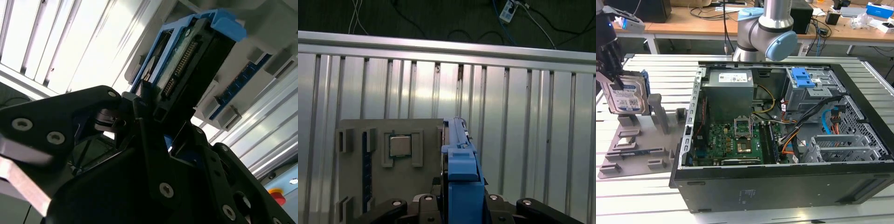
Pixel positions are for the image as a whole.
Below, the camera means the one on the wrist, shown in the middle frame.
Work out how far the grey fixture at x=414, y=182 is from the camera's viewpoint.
Somewhere near 30 centimeters.
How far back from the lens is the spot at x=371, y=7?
116 centimeters from the camera.
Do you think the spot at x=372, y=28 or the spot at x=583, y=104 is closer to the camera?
The closer one is the spot at x=583, y=104.
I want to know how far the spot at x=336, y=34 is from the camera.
Roughly 31 centimeters.
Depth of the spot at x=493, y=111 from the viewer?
Around 32 centimeters.
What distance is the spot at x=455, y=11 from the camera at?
117 centimeters, roughly.
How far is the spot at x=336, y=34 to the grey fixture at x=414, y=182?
Estimated: 28 centimeters.
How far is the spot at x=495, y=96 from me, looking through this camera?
The camera is 32 centimeters from the spot at x=495, y=96.
